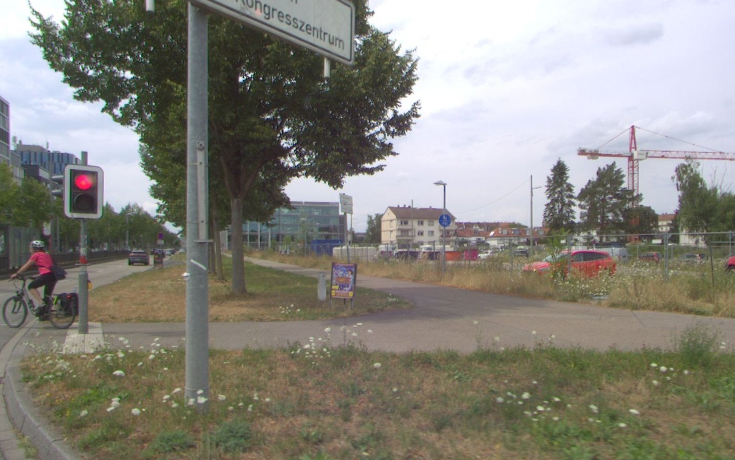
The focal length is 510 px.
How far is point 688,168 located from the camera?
61774 mm

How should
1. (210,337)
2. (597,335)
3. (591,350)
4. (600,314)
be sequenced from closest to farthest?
1. (210,337)
2. (591,350)
3. (597,335)
4. (600,314)

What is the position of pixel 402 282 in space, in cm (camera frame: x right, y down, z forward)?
(170, 241, 2415)

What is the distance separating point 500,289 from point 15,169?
97.9ft

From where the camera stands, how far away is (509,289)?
674 inches

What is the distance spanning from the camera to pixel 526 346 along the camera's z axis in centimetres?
839

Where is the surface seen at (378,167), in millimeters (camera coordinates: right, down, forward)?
(390, -1967, 16977)

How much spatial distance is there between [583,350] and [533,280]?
37.4 ft

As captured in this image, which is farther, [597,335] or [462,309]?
[462,309]

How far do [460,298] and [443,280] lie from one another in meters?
5.96

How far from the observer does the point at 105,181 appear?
10506 mm

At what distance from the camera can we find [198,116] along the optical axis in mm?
4782

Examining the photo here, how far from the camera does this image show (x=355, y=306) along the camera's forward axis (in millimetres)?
13980

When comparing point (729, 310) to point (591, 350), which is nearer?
point (591, 350)

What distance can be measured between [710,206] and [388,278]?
52104 millimetres

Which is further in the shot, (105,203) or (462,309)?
(462,309)

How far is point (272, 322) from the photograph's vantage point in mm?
11681

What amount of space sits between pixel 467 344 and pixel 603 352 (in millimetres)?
2213

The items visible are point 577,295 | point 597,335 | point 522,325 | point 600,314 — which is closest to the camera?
point 597,335

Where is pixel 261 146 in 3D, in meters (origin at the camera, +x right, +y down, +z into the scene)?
(-2.89, -2.19, 14.39)

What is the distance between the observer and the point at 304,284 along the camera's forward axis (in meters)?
23.4

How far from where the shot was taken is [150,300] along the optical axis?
15.9 m

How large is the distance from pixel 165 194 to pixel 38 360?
28.3 meters
